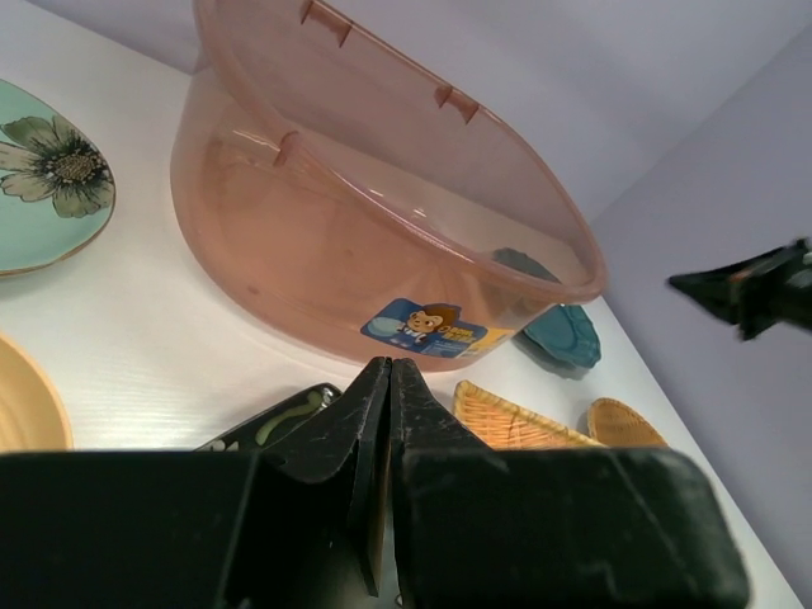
How far is it, along the gripper's heading, from the fingertips to the plastic bin at (350, 193) (inches)? Return JSON.
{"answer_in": 5.9}
How big is the sideways gap from the hand to the plastic bin at (350, 193), and which way (inches)? Return JSON. Count right as positive.
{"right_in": -1.1}
